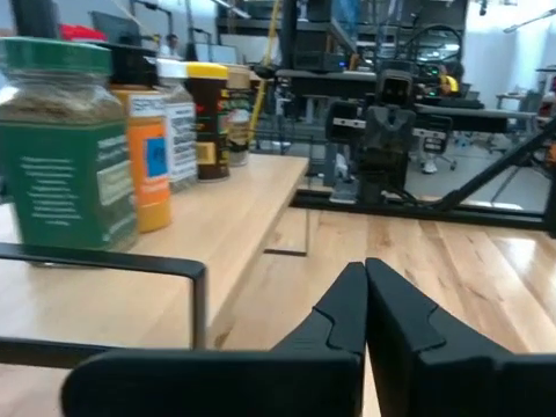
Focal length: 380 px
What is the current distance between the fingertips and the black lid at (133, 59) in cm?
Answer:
18.7
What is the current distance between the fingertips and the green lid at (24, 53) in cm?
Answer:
17.1
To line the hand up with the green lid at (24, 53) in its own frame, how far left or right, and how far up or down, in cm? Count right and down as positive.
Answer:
[-14.0, -6.5]
